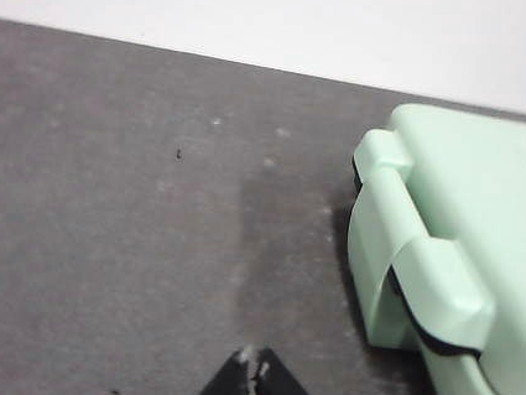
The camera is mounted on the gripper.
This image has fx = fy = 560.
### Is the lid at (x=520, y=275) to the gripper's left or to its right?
Right, as far as I can tell.

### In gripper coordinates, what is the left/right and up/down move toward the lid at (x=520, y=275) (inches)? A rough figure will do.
Move the gripper 4 inches to the right and 1 inch down.

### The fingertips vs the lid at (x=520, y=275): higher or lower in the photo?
The fingertips are lower in the photo.

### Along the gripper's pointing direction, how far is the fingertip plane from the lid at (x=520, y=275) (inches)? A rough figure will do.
Still 4 inches.

